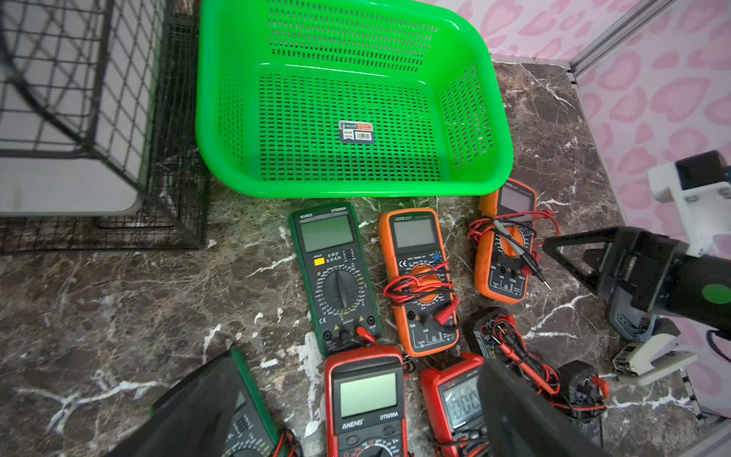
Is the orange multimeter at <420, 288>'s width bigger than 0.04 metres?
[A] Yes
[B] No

A

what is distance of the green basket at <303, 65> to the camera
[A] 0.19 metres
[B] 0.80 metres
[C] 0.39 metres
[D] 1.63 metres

C

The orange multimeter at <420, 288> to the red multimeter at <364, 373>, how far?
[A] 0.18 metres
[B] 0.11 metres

B

